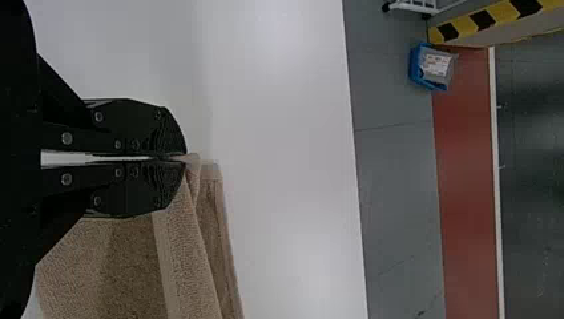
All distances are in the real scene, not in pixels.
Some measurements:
Tell me how far it is between the point at (391, 81) and the point at (415, 266).
3.8 feet
Estimate how far the point at (369, 176) lies from the point at (496, 56) in the physical scene.
6.0 feet
Is it the case that the point at (415, 266) lies farther from the camera than the point at (496, 56)? True or false?
False
How far is the point at (369, 176) from me, looking through this camera?
5.1 feet
Say the depth of the point at (488, 258).
7.8 feet
Is the point at (391, 81) in excess of 2 feet from the lens? True or false?
True
Using depth, how far is the point at (488, 258) from the point at (487, 48)?
5.7 feet
